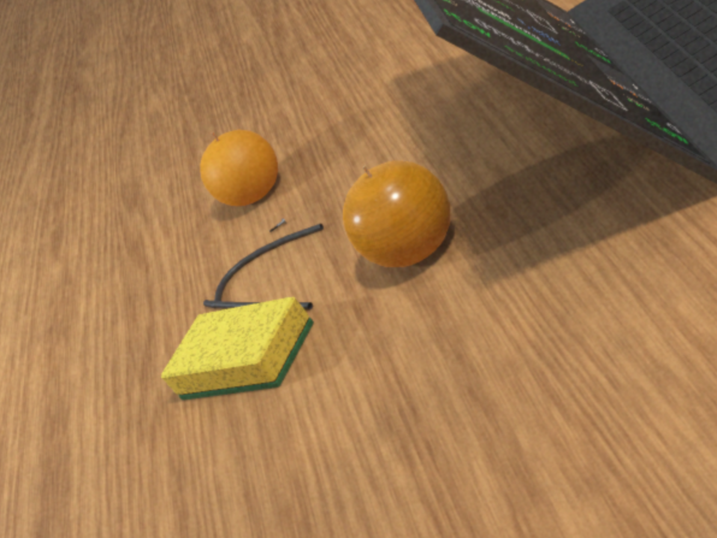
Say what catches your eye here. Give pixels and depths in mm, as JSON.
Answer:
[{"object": "sponge", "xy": [238, 349], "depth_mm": 910}, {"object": "laptop", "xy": [697, 55], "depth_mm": 897}]

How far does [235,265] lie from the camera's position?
1.076 metres

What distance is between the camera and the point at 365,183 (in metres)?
0.895

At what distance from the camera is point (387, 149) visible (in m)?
1.096

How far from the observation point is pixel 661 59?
922 mm

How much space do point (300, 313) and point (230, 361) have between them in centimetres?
6.6

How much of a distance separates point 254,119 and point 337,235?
349 millimetres

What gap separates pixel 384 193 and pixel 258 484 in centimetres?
22.7

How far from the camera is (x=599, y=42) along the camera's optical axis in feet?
3.280

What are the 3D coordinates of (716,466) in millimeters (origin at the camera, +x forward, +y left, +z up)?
(613, -184, -102)

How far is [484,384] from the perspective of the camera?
767 millimetres

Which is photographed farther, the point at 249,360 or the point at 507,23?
the point at 249,360

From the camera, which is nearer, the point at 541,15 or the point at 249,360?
the point at 249,360

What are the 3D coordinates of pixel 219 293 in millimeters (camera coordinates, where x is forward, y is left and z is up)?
(1055, 121, -21)

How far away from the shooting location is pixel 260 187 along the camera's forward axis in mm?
1138

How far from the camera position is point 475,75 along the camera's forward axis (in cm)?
111.2

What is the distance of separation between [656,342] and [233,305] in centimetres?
42.2
